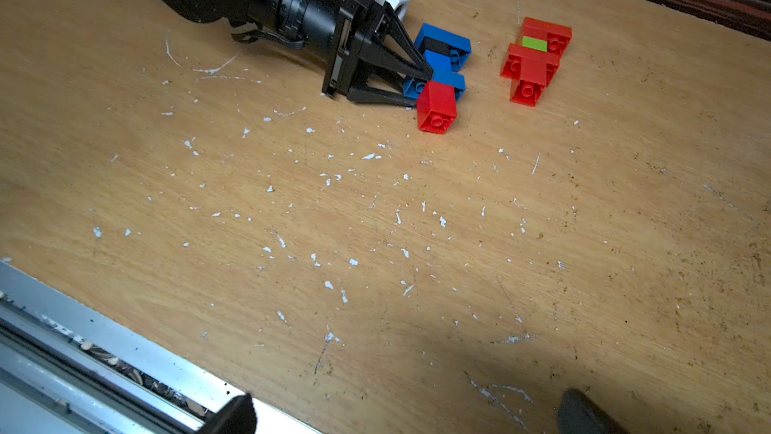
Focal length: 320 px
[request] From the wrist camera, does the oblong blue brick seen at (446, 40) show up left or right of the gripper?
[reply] Right.
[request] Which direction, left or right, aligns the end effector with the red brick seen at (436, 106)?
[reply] Right.
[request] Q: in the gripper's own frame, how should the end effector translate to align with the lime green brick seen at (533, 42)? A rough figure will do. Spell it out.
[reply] Right sixteen centimetres / up eleven centimetres.
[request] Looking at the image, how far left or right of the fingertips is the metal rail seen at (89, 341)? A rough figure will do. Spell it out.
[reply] Left twenty-six centimetres.
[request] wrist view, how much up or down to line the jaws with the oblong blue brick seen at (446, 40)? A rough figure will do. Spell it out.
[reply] Up eleven centimetres.
